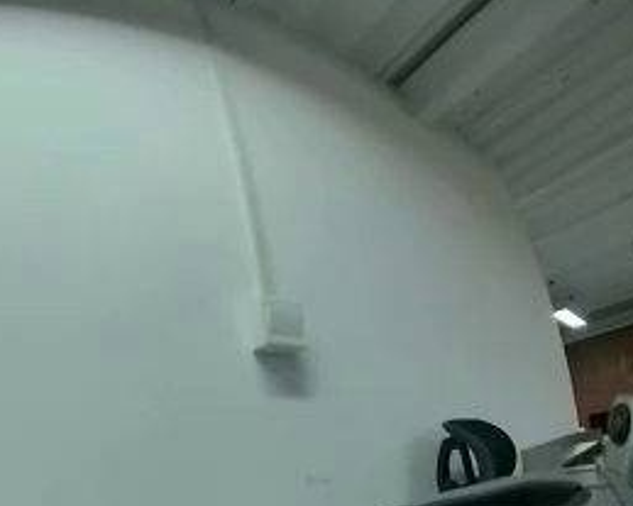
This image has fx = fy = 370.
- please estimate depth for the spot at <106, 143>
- 607 millimetres.
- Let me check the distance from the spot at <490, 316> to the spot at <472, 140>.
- 1179 millimetres.
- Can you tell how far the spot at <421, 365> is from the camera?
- 889 millimetres.
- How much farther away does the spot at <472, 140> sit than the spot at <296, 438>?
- 1561 millimetres.
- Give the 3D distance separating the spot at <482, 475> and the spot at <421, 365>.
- 330 millimetres.
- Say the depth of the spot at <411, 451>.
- 745 millimetres.
